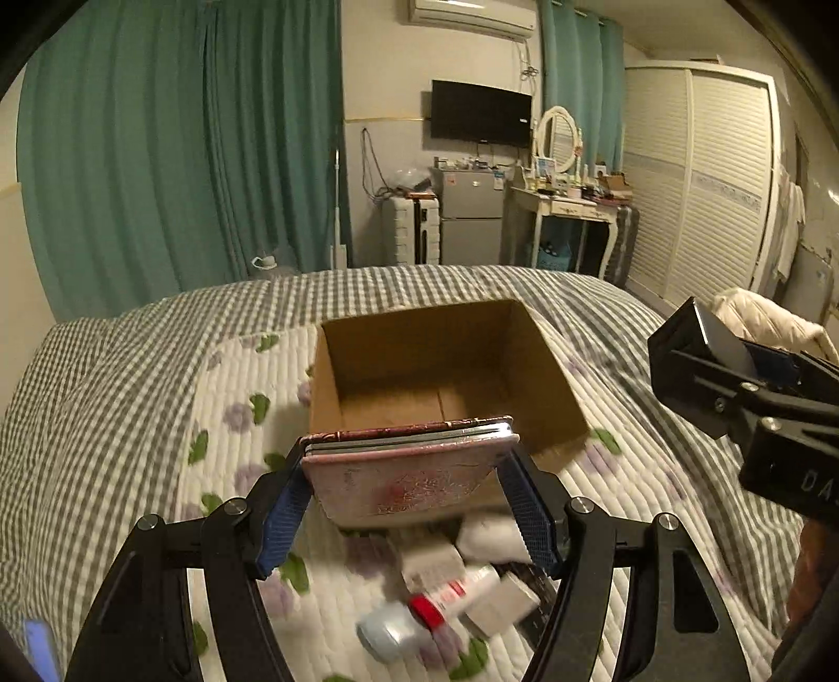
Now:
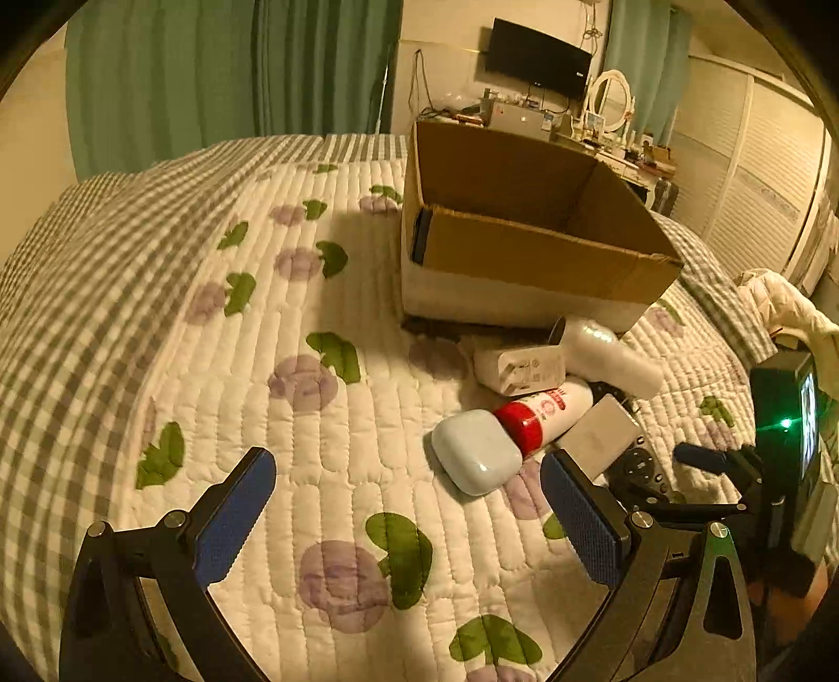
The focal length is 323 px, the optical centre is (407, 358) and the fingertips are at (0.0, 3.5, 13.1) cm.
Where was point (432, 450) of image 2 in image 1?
[362, 635]
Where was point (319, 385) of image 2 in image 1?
[280, 597]
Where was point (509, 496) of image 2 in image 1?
[422, 655]
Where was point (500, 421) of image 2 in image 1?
[411, 610]
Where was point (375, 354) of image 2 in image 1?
[319, 564]
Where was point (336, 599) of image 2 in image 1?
out of view
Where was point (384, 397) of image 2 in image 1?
[326, 600]
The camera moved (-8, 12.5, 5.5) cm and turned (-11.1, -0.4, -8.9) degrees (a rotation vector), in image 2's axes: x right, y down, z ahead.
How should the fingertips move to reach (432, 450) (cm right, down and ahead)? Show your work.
In image 1: (362, 635)
Lens distortion: too large to triangulate
Depth ≈ 17.6 cm
Right of the camera ≈ 1.4 cm
Down from the camera ≈ 5.2 cm
Offset = (right, down, depth) − fingertips = (1.4, 5.2, 17.6) − (0.0, 3.5, 13.1) = (1.4, 1.7, 4.5) cm
Would the fingertips close on that exact spot? no
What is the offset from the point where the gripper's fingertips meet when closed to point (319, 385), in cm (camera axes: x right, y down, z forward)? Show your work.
In image 1: (280, 597)
Lens distortion: too large to triangulate
Depth ≈ 18.6 cm
Right of the camera = (x − centre x) × depth / focal length = (319 − 407) × 18.6 / 323 = -5.1 cm
Down from the camera = (y − centre y) × depth / focal length = (385 − 358) × 18.6 / 323 = 1.6 cm
Offset = (right, down, depth) − fingertips = (-5.1, 1.6, 18.6) − (0.0, 3.5, 13.1) = (-5.1, -1.9, 5.5) cm
Would the fingertips close on that exact spot? no
